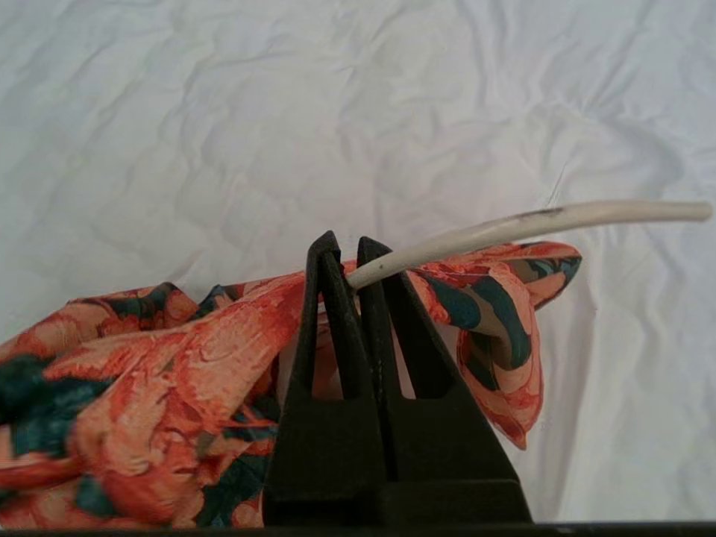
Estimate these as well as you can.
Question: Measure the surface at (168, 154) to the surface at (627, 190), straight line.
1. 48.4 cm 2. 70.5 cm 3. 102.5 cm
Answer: 1. 48.4 cm

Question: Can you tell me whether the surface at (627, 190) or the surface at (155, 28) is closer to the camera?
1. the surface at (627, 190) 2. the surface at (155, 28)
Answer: 1. the surface at (627, 190)

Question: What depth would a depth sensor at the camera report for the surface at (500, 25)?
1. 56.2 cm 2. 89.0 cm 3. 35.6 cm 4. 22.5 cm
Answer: 1. 56.2 cm

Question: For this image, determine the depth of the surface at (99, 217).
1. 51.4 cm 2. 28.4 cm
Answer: 1. 51.4 cm

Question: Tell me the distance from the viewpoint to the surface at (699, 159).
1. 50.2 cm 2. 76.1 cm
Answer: 1. 50.2 cm

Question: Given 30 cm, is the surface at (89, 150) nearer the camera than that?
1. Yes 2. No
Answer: 2. No

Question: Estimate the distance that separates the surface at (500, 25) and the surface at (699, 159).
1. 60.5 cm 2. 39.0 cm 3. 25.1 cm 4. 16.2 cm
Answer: 3. 25.1 cm

